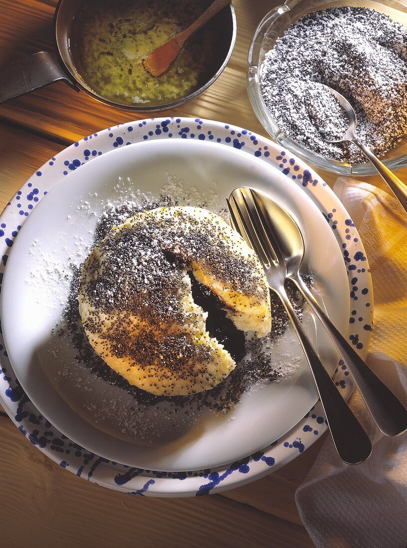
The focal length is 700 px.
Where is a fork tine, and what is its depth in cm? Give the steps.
Position in the image: (268, 226)
Edges: (251, 188), (282, 261)
Size in pixels = √((282 - 251)² + (261 - 188)²) = 79 px
Actual size ≈ 5.3 cm
Distance from the camera = focal length × actual size / size in pixels = 700 × 5.3 / 79 = 47.0 cm
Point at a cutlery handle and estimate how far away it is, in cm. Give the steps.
Position in the image: (332, 399)
Edges: (280, 289), (360, 461)
Size in pixels = √((360 - 280)² + (461 - 289)²) = 190 px
Actual size ≈ 11.8 cm
Distance from the camera = focal length × actual size / size in pixels = 700 × 11.8 / 190 = 43.5 cm
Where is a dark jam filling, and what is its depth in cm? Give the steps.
Position in the image: (219, 320)
Edges: (188, 273), (242, 357)
Size in pixels = √((242 - 188)² + (357 - 273)²) = 100 px
Actual size ≈ 6.6 cm
Distance from the camera = focal length × actual size / size in pixels = 700 × 6.6 / 100 = 46.2 cm
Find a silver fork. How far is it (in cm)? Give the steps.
Position in the image: (277, 276)
Edges: (235, 191), (360, 460)
Size in pixels = √((360 - 235)² + (460 - 191)²) = 297 px
Actual size ≈ 19.4 cm
Distance from the camera = focal length × actual size / size in pixels = 700 × 19.4 / 297 = 45.7 cm
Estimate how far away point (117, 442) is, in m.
0.459
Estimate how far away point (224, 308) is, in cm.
44.7
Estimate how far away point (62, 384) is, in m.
0.466
